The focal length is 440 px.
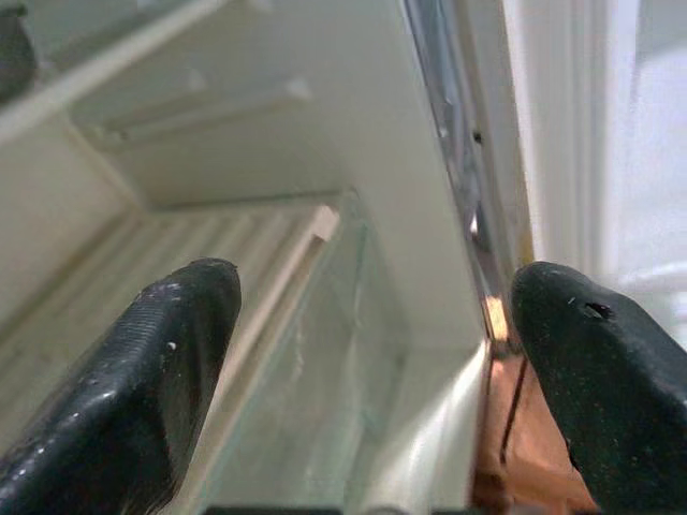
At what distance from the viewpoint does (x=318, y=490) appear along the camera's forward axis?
12.93 inches

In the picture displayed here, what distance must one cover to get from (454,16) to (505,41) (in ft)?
0.11

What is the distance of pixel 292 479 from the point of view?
298 mm

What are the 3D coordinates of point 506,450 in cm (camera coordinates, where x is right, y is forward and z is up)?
(16.3, 43.4, -19.3)

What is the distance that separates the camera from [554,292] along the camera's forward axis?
82 mm

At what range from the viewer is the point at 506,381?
0.48 m

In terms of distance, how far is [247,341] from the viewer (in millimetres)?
243

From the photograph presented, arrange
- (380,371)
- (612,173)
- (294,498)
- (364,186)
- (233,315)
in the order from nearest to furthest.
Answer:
(233,315) → (612,173) → (294,498) → (364,186) → (380,371)

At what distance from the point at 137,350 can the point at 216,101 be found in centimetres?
31.8

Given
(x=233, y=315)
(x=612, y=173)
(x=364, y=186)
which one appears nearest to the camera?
(x=233, y=315)

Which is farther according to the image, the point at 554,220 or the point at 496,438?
the point at 496,438

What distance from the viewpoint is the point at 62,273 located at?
1.268 ft

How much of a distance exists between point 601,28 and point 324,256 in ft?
0.68

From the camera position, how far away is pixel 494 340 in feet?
1.52

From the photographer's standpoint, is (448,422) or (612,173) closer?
(612,173)

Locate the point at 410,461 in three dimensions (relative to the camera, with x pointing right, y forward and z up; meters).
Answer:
(0.061, 0.396, -0.186)

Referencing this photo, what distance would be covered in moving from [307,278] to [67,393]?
0.798 feet

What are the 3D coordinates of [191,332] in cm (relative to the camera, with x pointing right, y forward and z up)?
(-2.5, 7.2, -1.2)

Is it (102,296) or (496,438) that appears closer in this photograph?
(102,296)

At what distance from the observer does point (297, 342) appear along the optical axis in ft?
0.96

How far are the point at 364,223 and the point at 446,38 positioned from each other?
15.6 centimetres

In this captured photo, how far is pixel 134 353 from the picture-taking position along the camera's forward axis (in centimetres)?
6.0

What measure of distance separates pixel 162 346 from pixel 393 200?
310 millimetres
